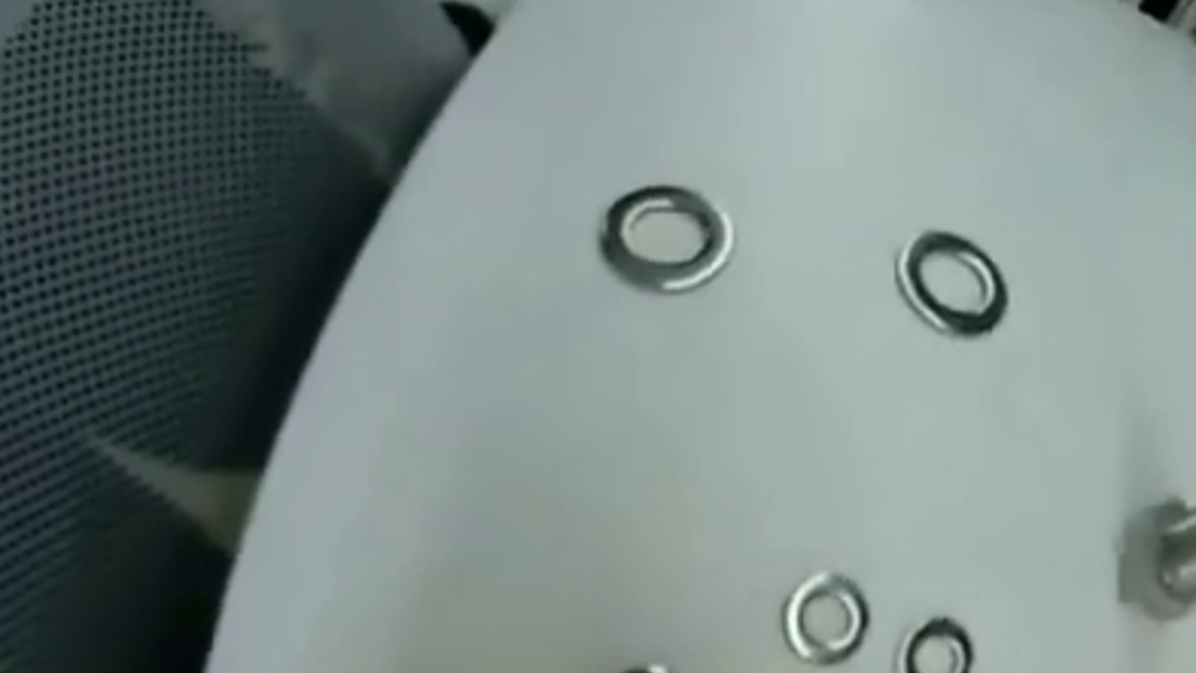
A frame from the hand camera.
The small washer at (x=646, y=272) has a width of 3.5 centimeters.
